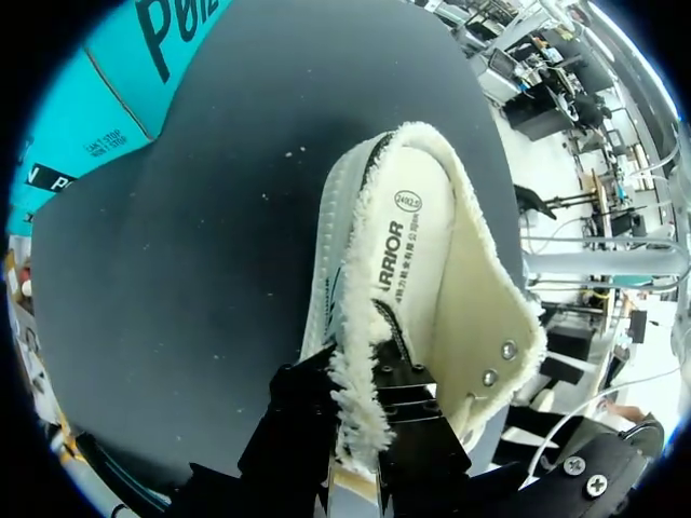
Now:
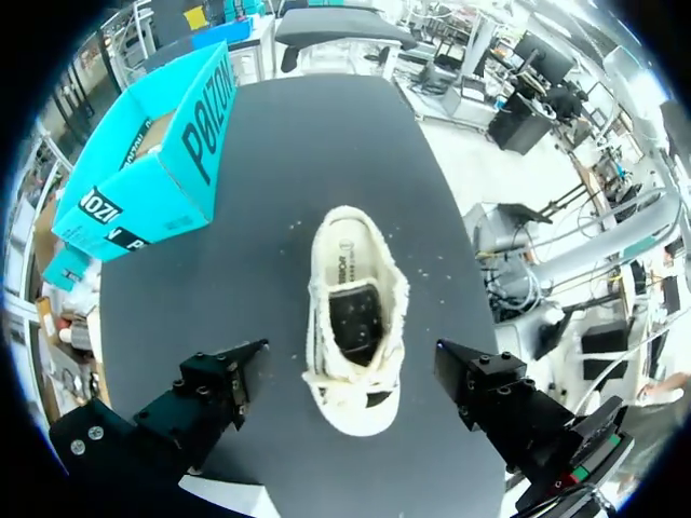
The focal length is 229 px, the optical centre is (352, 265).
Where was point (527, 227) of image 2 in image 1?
[528, 213]
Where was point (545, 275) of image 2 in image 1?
[535, 268]
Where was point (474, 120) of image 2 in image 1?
[493, 92]
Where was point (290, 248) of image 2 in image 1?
[281, 193]
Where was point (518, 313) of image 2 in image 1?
hidden
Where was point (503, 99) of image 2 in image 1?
[527, 85]
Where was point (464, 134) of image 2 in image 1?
hidden
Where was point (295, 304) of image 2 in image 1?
[280, 296]
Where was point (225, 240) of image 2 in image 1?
[171, 170]
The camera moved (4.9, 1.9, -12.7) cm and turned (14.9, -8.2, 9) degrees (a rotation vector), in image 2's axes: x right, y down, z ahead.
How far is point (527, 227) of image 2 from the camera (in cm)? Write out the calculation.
In image 1: (528, 213)
Lens distortion: too large to triangulate
Depth ≈ 89.1 cm
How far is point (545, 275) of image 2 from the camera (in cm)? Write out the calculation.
In image 1: (535, 268)
Lens distortion: too large to triangulate
Depth ≈ 72.3 cm
